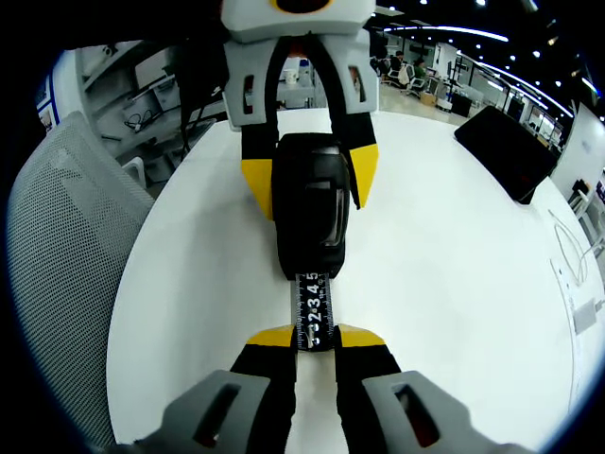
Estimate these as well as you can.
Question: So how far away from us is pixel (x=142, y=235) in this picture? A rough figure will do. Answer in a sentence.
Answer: The z-distance from the camera to pixel (x=142, y=235) is 18 centimetres.

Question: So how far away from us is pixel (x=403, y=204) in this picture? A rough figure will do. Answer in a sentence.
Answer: The z-distance from the camera to pixel (x=403, y=204) is 20 centimetres.

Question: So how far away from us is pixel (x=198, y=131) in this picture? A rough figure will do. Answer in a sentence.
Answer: The z-distance from the camera to pixel (x=198, y=131) is 110 centimetres.

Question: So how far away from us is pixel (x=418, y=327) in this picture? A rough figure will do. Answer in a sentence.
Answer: The z-distance from the camera to pixel (x=418, y=327) is 12 centimetres.

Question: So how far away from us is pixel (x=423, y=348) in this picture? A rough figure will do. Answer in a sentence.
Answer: The z-distance from the camera to pixel (x=423, y=348) is 11 centimetres.

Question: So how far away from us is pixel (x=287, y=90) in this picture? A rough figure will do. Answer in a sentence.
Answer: The z-distance from the camera to pixel (x=287, y=90) is 73 centimetres.

